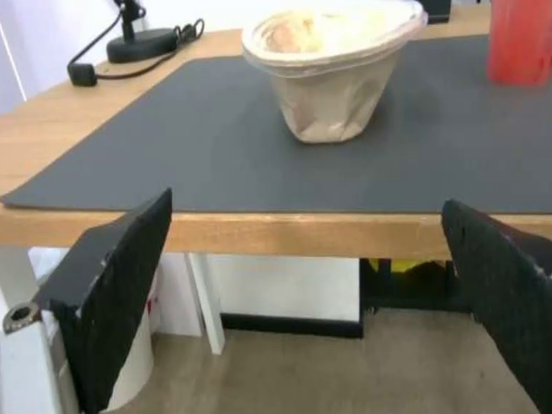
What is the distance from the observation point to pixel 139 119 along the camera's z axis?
1.259 feet

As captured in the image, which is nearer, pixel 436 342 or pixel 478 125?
pixel 478 125

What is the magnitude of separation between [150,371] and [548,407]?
1.14 meters

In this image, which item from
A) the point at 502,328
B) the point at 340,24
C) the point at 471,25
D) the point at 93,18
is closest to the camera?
the point at 502,328

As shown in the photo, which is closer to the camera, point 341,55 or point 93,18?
point 341,55

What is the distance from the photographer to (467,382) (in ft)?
3.03

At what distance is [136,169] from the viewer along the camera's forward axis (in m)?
0.29

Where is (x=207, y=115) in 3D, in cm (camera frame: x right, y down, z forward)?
(-7.2, -7.3, 37.2)

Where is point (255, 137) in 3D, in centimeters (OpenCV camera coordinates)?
(-1.8, -4.6, 31.2)

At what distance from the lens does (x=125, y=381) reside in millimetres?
1005

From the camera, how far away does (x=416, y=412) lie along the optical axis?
0.89 metres

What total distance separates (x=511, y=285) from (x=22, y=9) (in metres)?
1.17

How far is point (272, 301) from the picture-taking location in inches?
43.91

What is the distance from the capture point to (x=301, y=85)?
9.54 inches

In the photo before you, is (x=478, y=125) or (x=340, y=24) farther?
(x=340, y=24)

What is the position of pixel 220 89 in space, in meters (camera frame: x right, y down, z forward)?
(-0.068, -0.108, 0.434)

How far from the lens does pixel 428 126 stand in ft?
0.94

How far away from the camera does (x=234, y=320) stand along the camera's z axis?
3.788 ft

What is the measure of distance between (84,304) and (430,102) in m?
0.32

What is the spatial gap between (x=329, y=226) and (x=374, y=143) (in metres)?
0.09

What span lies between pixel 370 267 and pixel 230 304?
1.580ft

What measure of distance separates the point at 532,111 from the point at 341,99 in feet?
0.55

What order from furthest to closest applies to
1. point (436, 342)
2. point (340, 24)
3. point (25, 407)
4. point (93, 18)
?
point (436, 342) → point (93, 18) → point (340, 24) → point (25, 407)
